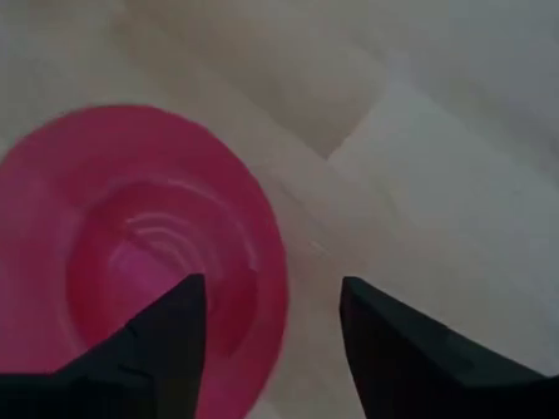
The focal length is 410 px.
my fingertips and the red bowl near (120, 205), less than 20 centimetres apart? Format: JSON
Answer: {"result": true}
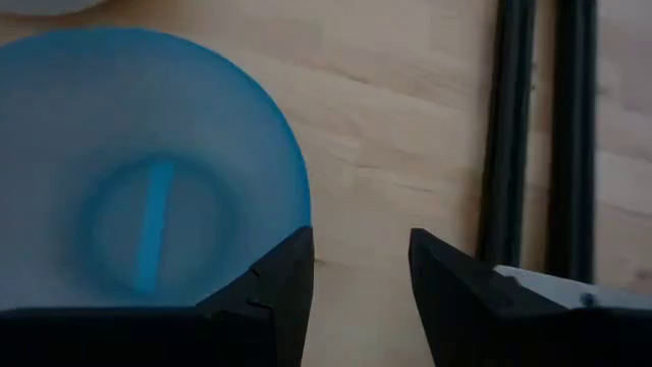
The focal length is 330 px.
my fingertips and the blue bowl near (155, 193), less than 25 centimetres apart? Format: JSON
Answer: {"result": true}
